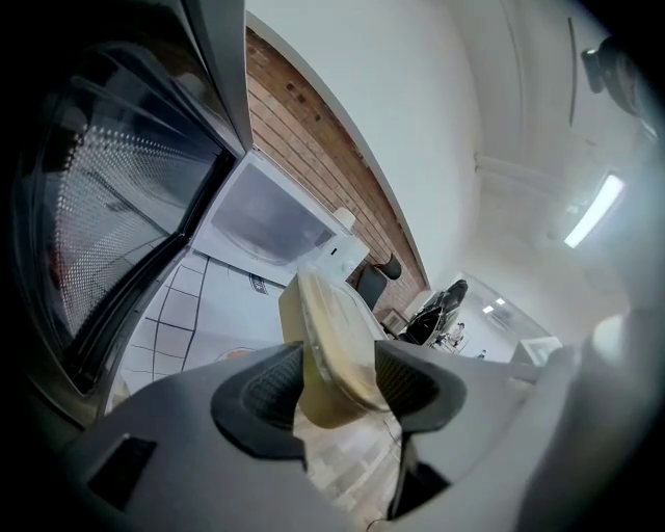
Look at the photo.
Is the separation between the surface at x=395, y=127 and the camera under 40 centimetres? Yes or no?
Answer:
no
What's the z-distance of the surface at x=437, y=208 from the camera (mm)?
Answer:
About 1303 millimetres from the camera.
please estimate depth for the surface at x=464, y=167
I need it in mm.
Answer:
Its depth is about 1220 millimetres.
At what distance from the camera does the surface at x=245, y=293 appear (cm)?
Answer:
About 32.1 centimetres from the camera.
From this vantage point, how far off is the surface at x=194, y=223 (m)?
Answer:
0.207 metres.
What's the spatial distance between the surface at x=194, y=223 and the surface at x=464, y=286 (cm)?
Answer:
The distance is about 214.0 centimetres.
